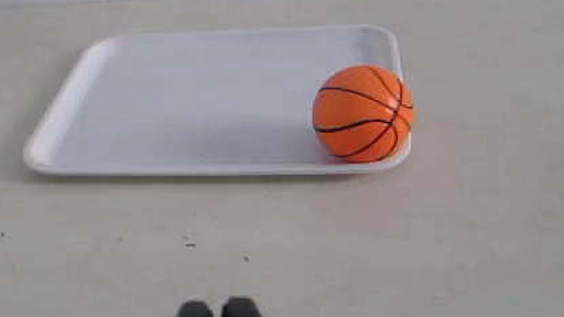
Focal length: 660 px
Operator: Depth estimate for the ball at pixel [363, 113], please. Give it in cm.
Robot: ~38.2 centimeters
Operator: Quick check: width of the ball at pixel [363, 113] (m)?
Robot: ~0.058 meters
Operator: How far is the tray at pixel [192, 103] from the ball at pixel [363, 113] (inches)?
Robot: ~6.3 inches
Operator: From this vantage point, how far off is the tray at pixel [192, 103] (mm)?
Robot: ~503 millimeters
